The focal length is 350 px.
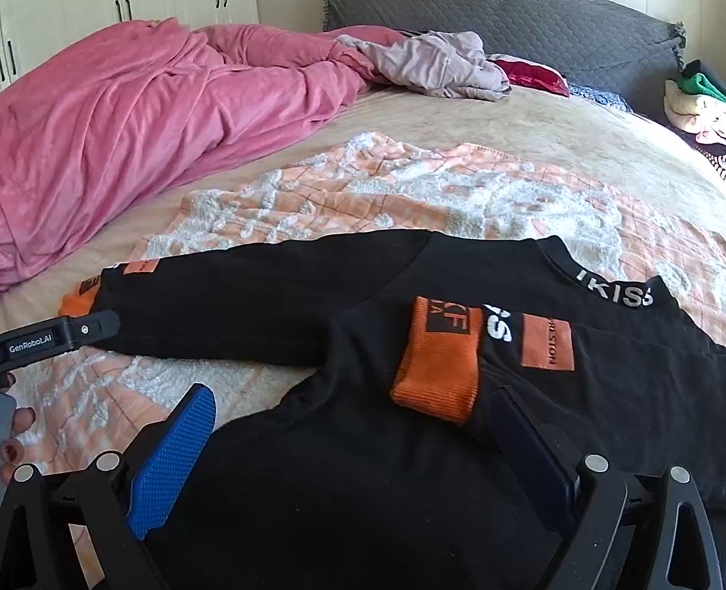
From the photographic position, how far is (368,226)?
358 mm

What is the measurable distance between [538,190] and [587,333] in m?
0.27

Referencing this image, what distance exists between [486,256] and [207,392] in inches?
10.12

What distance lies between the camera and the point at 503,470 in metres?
0.17

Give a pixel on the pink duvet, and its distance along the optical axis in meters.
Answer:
(119, 138), 0.371 meters

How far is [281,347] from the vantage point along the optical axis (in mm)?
228

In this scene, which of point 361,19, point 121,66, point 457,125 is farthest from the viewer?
point 361,19

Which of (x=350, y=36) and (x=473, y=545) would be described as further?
(x=350, y=36)

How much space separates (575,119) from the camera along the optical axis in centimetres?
81.7

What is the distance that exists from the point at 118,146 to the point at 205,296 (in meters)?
0.33

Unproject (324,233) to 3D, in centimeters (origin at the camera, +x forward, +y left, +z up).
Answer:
(34.8, 3.9, 6.3)

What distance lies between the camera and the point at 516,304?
0.827ft

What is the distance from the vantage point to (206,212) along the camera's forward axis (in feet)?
1.27

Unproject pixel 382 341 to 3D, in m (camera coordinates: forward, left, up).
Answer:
(0.226, -0.013, -0.031)

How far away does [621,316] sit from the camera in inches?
9.53

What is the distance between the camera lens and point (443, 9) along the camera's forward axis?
55.22 inches

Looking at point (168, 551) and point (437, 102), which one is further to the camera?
point (437, 102)

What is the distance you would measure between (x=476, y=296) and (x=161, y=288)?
282 millimetres
